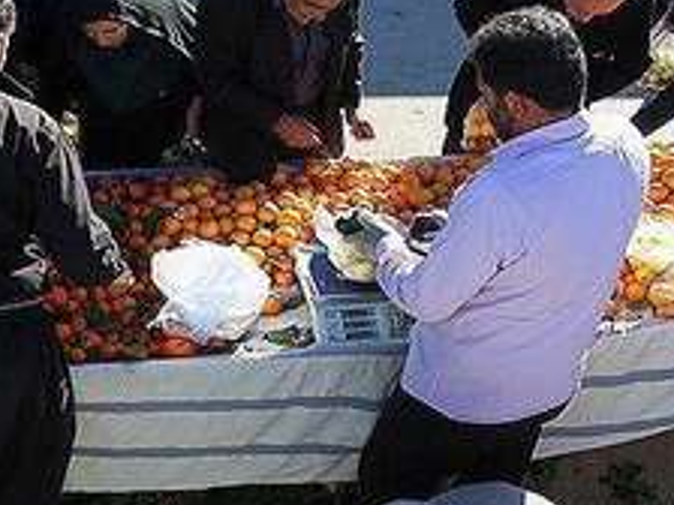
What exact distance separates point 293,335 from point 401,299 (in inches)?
24.8

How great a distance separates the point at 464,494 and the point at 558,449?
83 centimetres

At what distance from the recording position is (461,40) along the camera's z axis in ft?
27.3

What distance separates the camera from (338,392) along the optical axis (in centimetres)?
311

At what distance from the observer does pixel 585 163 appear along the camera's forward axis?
2324 mm

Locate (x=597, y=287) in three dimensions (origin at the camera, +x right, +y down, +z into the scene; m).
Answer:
(0.68, 0.09, 2.57)

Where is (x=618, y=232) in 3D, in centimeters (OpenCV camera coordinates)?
(71, -5, 247)

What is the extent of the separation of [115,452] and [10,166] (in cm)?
121

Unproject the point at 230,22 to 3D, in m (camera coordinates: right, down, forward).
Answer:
(-0.43, -0.92, 3.69)

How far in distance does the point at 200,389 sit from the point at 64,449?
46 centimetres

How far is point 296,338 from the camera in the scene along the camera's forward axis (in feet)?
10.1

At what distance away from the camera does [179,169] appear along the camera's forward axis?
3.91 meters

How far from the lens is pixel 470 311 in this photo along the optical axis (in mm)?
2577

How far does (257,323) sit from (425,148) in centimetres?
366

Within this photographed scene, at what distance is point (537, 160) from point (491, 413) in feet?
2.71

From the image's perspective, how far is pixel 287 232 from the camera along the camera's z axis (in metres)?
3.48

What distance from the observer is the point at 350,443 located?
325cm

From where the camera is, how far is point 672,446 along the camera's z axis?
13.8 ft
